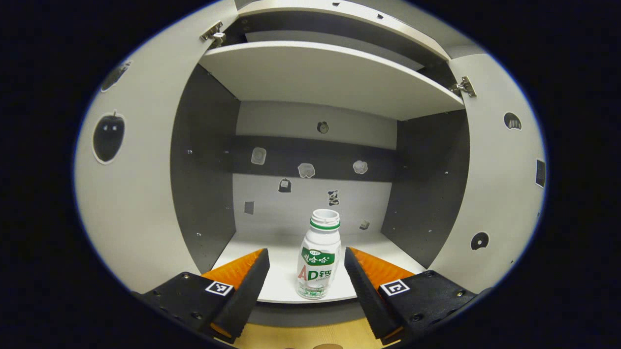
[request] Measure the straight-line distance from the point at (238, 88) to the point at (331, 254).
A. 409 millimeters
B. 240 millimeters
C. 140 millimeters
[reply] A. 409 millimeters
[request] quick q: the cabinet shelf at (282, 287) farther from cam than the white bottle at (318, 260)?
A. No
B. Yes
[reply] B. Yes
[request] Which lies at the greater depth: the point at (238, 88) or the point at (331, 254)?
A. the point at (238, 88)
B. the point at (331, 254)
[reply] A. the point at (238, 88)
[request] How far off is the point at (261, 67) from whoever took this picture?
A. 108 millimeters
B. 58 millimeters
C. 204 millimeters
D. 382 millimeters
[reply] C. 204 millimeters
